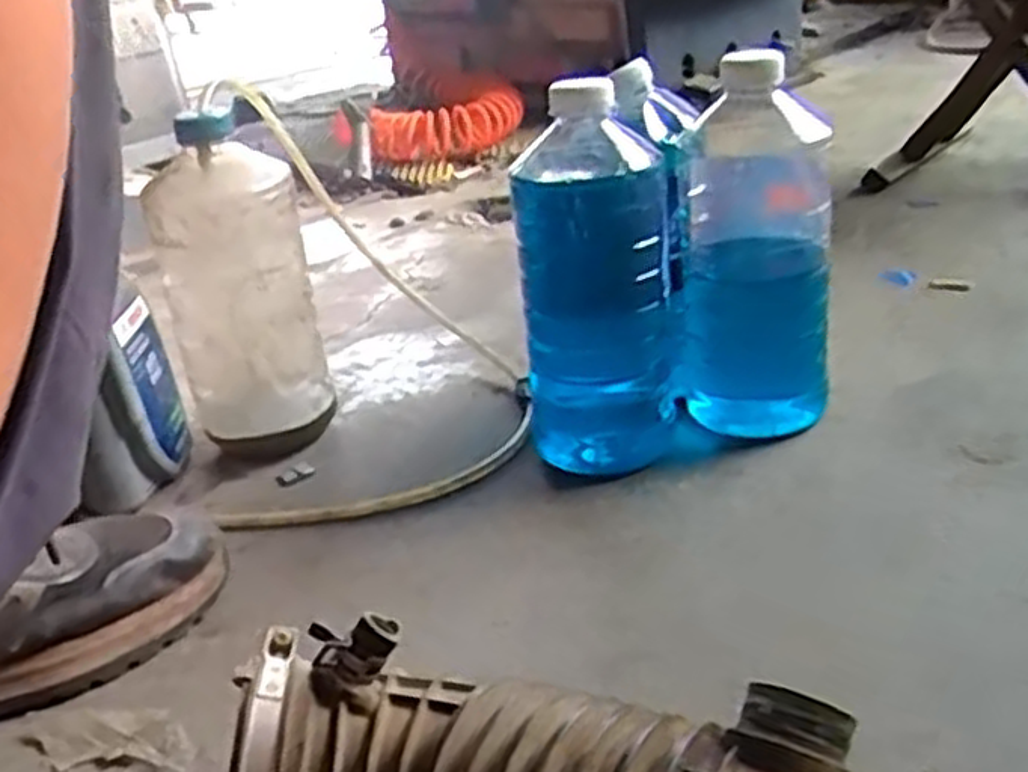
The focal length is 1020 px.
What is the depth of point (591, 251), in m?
0.630
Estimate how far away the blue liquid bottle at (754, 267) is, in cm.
69.0
